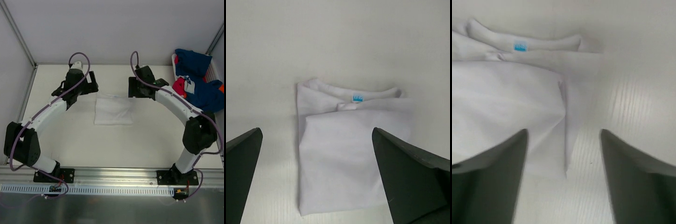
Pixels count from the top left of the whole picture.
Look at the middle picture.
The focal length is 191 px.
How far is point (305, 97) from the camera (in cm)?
33.4
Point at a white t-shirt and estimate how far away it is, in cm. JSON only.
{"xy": [351, 151], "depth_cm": 34.5}
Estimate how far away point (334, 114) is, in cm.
33.1
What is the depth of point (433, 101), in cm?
42.1
